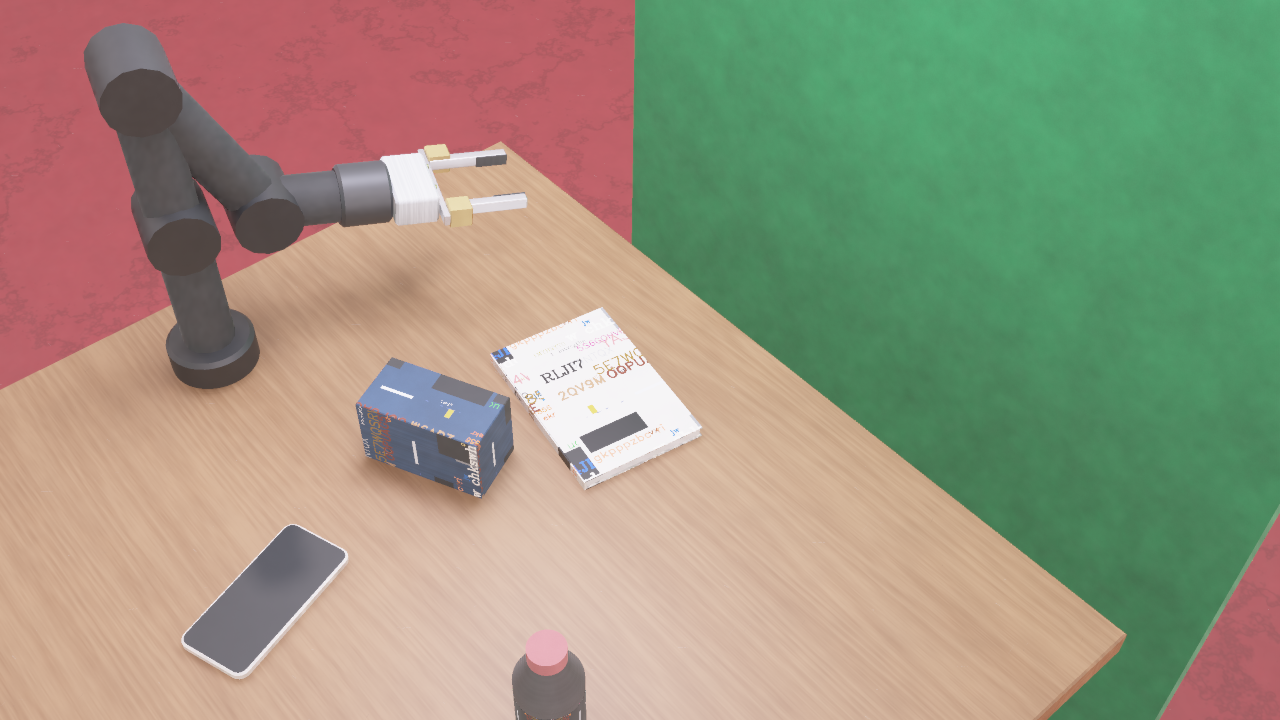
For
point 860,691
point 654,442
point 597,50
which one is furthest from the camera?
point 597,50

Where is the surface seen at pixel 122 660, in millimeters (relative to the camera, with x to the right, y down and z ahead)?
(-419, 243, 1121)

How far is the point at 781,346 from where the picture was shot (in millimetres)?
1740

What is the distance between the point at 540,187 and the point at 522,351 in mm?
263

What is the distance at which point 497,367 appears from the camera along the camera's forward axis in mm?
1340

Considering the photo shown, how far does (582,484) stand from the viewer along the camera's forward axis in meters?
1.245

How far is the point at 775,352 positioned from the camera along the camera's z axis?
1757mm

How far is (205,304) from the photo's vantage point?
126.6 centimetres

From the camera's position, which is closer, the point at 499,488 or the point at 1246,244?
the point at 1246,244

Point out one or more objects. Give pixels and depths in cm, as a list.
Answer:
- book (595,397): 130.8 cm
- phone (265,601): 115.1 cm

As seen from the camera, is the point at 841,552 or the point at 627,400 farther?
the point at 627,400

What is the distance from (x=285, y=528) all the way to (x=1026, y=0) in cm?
78.5

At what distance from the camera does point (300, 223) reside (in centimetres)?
127.2

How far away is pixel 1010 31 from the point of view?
3.993 feet

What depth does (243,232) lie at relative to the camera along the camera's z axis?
1.250 metres

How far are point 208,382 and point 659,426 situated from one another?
430 mm

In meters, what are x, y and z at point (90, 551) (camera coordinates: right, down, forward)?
(-0.474, 0.165, 1.193)

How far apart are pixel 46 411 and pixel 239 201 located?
28.5 centimetres
